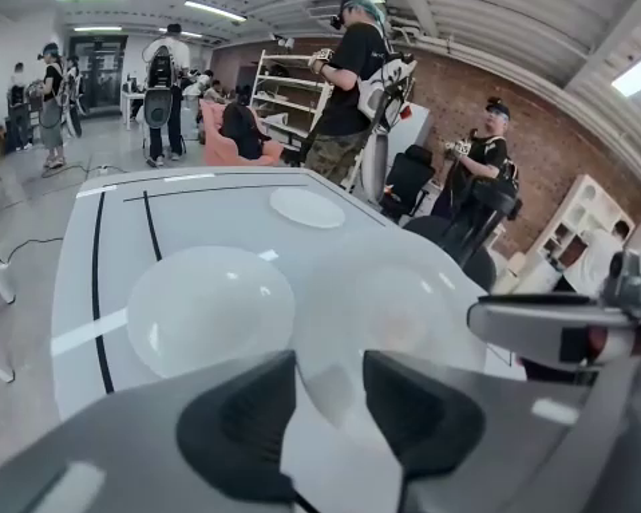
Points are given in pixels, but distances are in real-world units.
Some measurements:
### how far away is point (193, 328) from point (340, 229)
Point (193, 328) lies at a distance from point (340, 229) of about 28.2 centimeters.

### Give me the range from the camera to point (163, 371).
The distance between the lens and point (163, 371) is 12.2 centimeters.

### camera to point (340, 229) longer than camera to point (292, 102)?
No

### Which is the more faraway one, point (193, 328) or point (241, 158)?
Comparing point (193, 328) with point (241, 158), the object at greater depth is point (241, 158).

